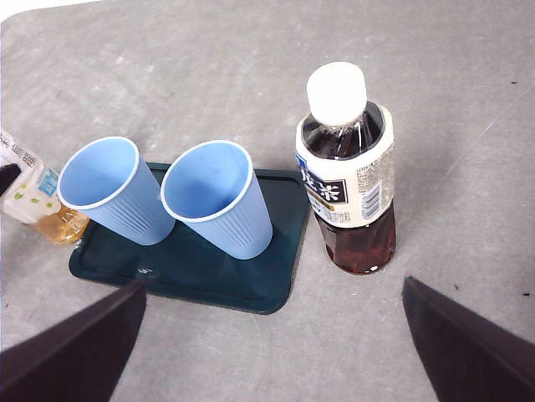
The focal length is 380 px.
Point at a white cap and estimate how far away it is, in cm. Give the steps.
Pixel: (335, 87)
Edges: (332, 63), (341, 125)
Apparent size = √((341 − 332)² + (125 − 63)²) = 63 px
True size ≈ 3.5 cm
Depth = focal length × true size / apparent size = 380 × 3.5 / 63 = 21.1 cm
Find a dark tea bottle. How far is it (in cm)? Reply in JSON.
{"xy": [344, 140], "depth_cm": 21.2}
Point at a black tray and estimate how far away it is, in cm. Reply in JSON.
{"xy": [182, 267], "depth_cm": 40.2}
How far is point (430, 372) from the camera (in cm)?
10.5
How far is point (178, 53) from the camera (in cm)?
61.2
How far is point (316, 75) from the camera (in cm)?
20.8
